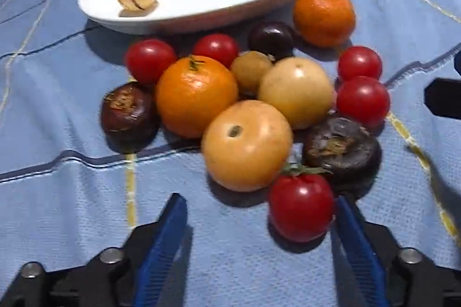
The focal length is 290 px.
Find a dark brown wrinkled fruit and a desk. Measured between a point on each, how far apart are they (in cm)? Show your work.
Dark brown wrinkled fruit: pixel (342, 152), depth ≈ 13.3 cm
Desk: pixel (28, 194), depth ≈ 14.4 cm
Gap across the image ≈ 19.5 cm
Depth gap = 14.4 − 13.3 = 1.1 cm
Total distance = √(gap across the image² + depth gap²) = √(19.5² + 1.1²) = 19.5 cm
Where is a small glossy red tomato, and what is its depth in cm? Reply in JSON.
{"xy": [301, 211], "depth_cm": 11.4}
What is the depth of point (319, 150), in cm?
13.6
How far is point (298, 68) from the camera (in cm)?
15.0
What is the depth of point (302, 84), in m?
0.147
